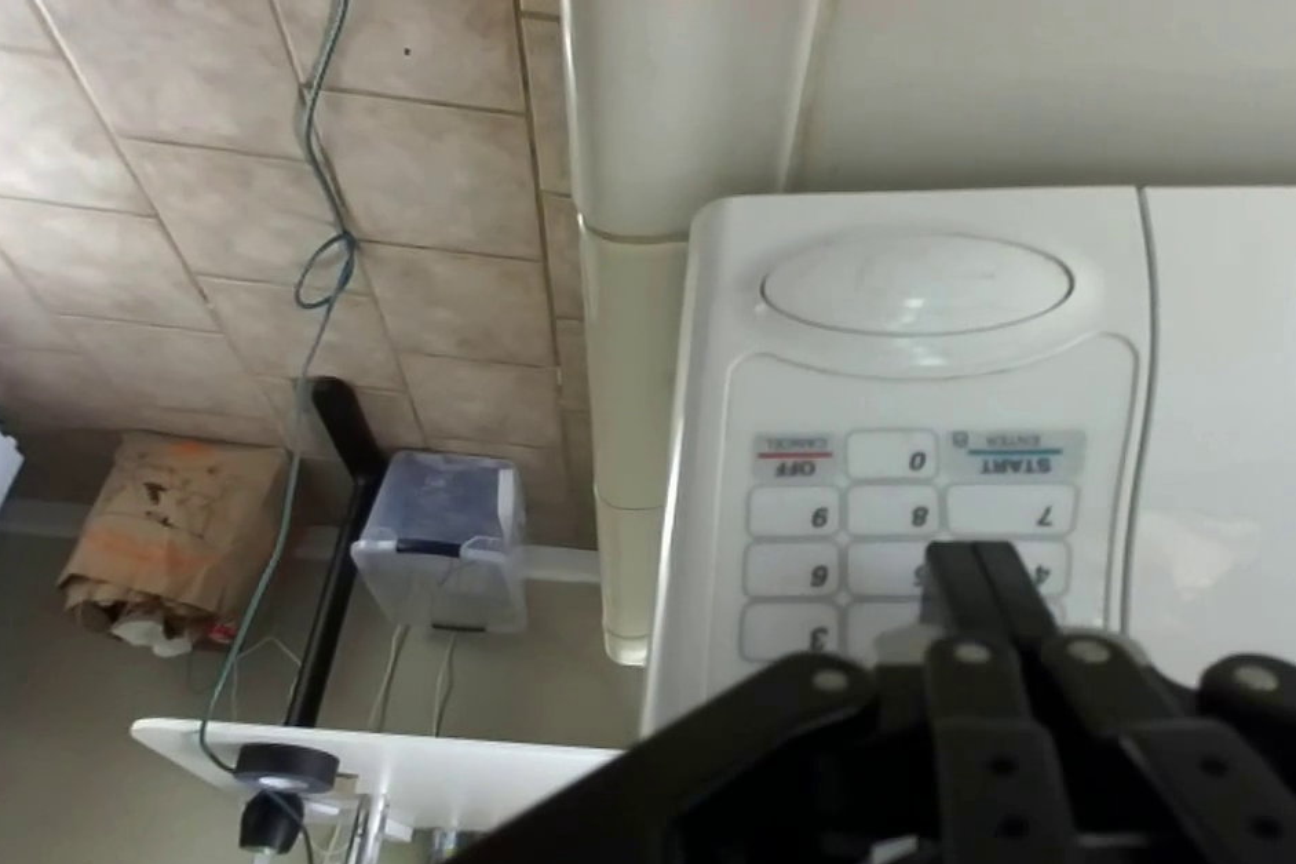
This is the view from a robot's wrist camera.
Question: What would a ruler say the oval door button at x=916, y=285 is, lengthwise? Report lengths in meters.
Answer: 0.064 m

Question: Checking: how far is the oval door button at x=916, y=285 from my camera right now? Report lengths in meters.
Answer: 0.209 m

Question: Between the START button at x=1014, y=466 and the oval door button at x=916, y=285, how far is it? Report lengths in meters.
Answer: 0.045 m

